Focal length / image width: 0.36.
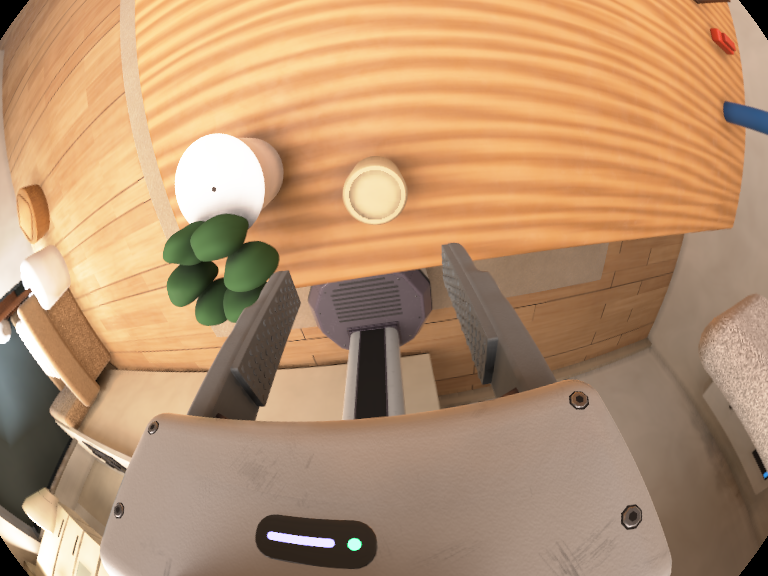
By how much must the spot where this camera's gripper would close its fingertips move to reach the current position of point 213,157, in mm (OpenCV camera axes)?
(-195, -147, 114)

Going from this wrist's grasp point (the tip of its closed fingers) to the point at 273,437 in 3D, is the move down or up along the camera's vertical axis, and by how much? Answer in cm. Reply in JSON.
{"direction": "down", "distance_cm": 3.7}

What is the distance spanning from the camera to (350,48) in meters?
0.283

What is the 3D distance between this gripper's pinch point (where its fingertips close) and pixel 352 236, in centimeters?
30.8

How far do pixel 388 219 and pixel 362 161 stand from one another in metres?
0.095

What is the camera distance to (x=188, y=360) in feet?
5.500

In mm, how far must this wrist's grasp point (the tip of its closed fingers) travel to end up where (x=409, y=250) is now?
320

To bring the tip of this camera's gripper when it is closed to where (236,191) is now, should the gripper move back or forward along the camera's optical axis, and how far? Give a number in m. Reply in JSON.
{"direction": "forward", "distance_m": 0.140}

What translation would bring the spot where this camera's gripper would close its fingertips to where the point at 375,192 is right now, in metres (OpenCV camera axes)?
(-0.001, -0.102, 0.161)

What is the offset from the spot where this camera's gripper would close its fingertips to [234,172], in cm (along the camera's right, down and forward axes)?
(-16.7, -12.8, 12.7)

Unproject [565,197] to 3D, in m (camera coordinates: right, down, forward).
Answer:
(0.325, -0.162, 0.401)

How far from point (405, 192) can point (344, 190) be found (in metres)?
0.070

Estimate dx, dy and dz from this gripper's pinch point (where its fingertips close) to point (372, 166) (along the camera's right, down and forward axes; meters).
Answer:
(-0.004, -0.126, 0.140)

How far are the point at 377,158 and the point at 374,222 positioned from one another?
0.308 feet

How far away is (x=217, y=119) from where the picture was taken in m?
0.322

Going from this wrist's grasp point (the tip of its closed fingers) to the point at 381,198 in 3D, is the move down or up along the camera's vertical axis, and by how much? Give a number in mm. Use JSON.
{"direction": "up", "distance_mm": 96}

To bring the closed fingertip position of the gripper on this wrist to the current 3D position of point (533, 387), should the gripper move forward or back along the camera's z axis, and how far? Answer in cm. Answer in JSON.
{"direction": "back", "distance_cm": 8.9}

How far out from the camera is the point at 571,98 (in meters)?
0.305

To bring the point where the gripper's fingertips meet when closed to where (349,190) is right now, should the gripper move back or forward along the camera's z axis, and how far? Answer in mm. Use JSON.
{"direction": "forward", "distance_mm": 154}

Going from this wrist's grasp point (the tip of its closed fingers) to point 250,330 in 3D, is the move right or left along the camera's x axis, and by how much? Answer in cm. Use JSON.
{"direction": "left", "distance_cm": 4.2}
